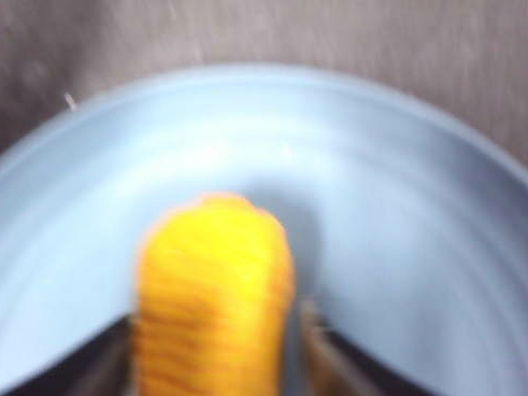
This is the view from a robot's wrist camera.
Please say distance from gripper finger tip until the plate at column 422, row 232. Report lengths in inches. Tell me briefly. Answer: Estimated at 2.6 inches.
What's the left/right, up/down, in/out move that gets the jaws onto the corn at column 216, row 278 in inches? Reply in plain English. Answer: Should be 0.0 inches to the left, 0.8 inches up and 0.4 inches back.
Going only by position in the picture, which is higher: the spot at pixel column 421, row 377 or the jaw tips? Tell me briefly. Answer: In the picture, the jaw tips appear higher than the spot at pixel column 421, row 377.
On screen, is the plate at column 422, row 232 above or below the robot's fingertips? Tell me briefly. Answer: In the camera image, the plate at column 422, row 232 is above the robot's fingertips.
